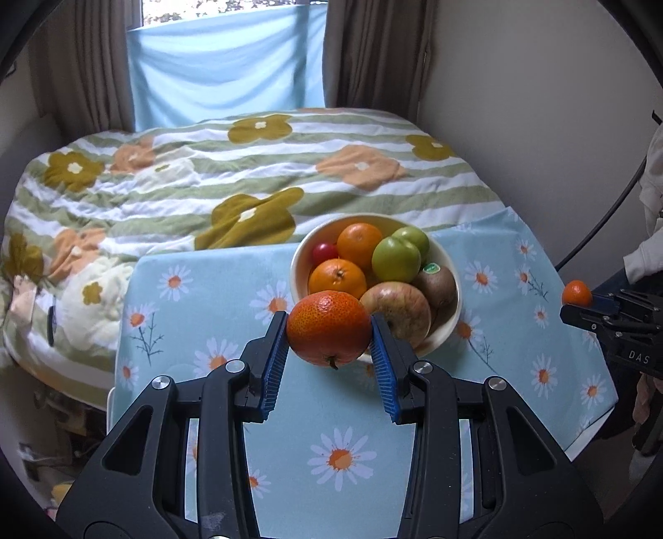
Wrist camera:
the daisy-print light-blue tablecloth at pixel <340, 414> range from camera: 213 millimeters
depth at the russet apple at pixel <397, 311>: 209 millimeters
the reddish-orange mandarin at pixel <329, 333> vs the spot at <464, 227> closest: The reddish-orange mandarin at pixel <329, 333>
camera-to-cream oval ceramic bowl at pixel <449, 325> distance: 244 millimeters
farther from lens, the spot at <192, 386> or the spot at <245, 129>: The spot at <245, 129>
